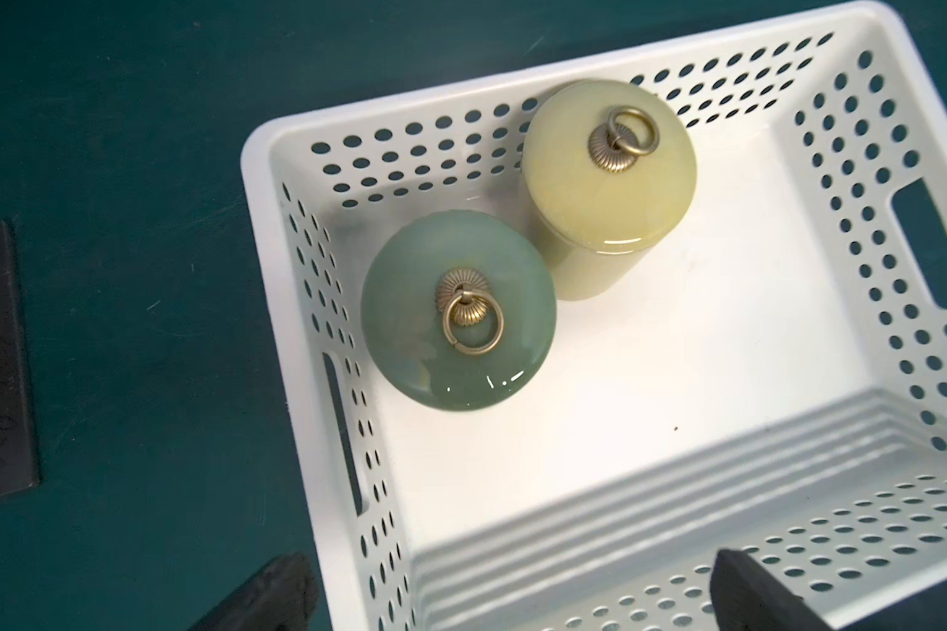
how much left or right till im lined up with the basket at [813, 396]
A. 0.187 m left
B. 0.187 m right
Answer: B. 0.187 m right
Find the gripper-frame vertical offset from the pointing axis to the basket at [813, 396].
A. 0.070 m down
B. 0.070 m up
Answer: A. 0.070 m down
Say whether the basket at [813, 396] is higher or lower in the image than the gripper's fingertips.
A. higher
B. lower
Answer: A. higher
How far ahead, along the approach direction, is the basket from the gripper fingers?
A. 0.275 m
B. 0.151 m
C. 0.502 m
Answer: B. 0.151 m
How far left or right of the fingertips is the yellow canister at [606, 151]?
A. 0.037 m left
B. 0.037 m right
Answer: B. 0.037 m right
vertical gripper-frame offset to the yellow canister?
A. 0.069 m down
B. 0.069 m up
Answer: B. 0.069 m up
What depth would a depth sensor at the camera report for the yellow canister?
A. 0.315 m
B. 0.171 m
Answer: B. 0.171 m
